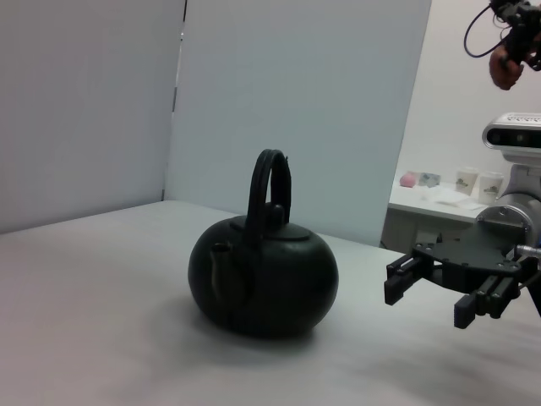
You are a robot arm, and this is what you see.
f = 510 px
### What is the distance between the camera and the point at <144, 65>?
The camera is 81 centimetres from the point at <144, 65>.

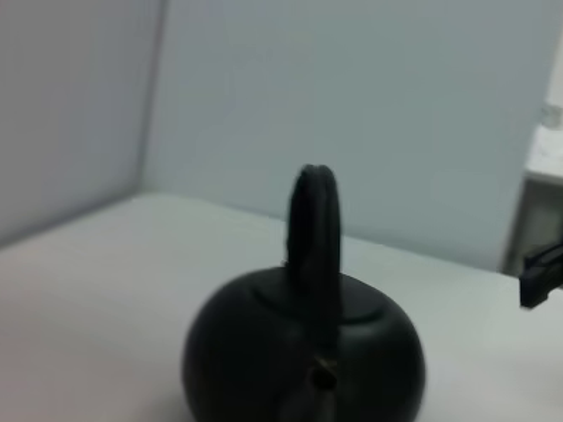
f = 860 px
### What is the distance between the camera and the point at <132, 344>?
The camera is 58 centimetres from the point at <132, 344>.

